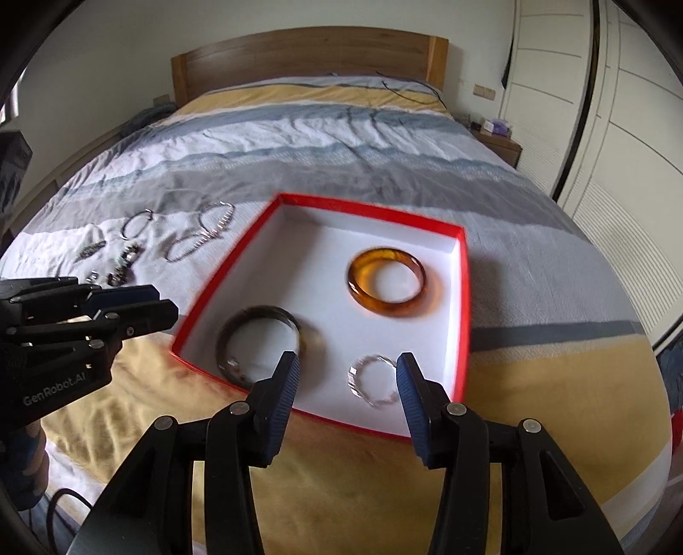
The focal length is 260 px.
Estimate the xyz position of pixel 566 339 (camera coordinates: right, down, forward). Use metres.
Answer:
(0.225, 0.049, 0.197)

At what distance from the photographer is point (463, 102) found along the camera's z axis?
4.398 ft

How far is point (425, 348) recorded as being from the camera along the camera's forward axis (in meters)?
0.205

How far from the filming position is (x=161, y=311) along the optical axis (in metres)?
0.125

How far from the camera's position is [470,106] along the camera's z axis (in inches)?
53.35

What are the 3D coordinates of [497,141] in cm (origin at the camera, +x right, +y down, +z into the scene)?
(90.6, -90.3, 121.4)

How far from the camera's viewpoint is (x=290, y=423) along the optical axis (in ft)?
0.524

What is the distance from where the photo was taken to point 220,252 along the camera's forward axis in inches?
10.61

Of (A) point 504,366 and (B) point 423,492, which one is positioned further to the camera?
(A) point 504,366

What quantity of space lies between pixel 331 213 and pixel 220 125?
804 millimetres

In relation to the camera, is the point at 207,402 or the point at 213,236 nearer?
the point at 207,402

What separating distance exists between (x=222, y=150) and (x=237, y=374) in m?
0.557

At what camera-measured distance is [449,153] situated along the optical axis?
535 millimetres

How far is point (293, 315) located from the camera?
0.730 ft

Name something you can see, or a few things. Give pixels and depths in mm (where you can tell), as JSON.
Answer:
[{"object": "dark bangle", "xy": [261, 342]}, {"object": "red box", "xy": [222, 273], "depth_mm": 212}, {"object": "amber bangle", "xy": [386, 283]}, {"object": "small silver ring", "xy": [233, 364]}, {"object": "wooden headboard", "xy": [307, 56]}, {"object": "twisted silver bracelet", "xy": [372, 380]}]

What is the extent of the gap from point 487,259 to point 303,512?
0.291 m

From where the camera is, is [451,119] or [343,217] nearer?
[343,217]

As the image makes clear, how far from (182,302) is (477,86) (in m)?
2.037
